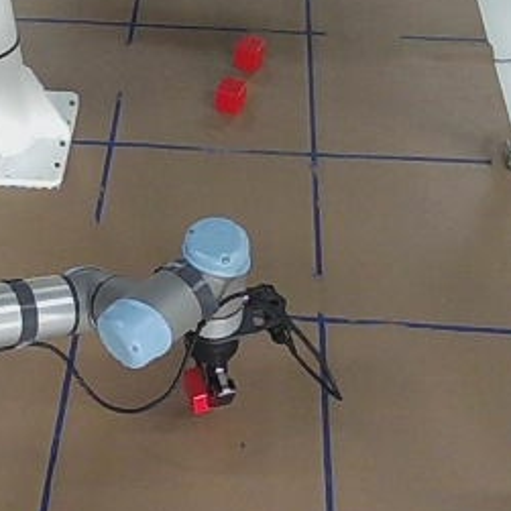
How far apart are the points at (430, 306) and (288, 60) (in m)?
0.692
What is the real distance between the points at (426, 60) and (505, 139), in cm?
29.2
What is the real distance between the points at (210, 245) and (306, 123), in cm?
78.7
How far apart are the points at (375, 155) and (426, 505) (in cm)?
72.0
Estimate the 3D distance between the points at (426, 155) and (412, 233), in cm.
20.9
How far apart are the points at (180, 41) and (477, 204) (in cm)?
74.9
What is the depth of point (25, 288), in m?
0.866
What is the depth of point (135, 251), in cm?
132.1
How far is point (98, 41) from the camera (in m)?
1.671
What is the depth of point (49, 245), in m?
1.331
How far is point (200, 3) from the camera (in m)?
1.771
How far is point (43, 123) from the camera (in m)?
1.446
